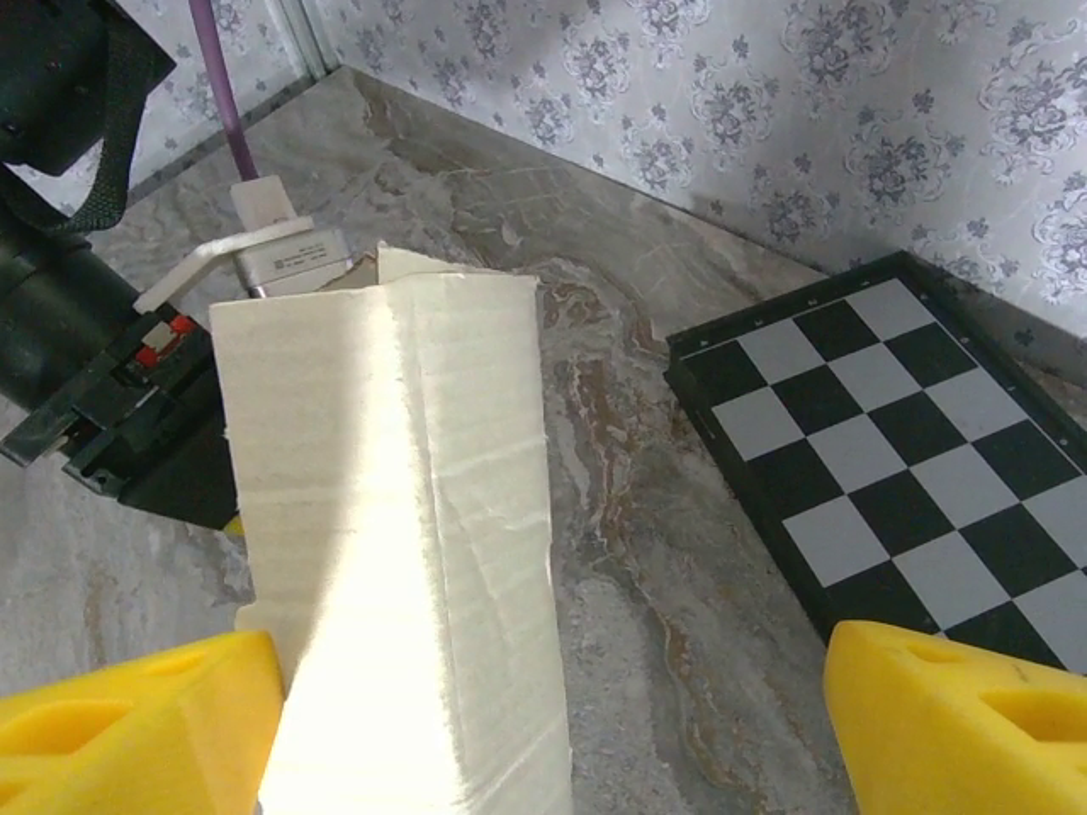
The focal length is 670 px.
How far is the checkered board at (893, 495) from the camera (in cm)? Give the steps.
True span ≈ 18.4 cm
Endpoints: (778, 565), (1050, 400)
Span in pixels = √((1050 - 778)² + (565 - 400)²) = 318 px
Distance from the camera = focal length × true span / span in pixels = 670 × 18.4 / 318 = 38.8 cm
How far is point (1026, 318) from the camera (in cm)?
42.3
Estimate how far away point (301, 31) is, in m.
0.693
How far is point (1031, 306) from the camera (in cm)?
41.7
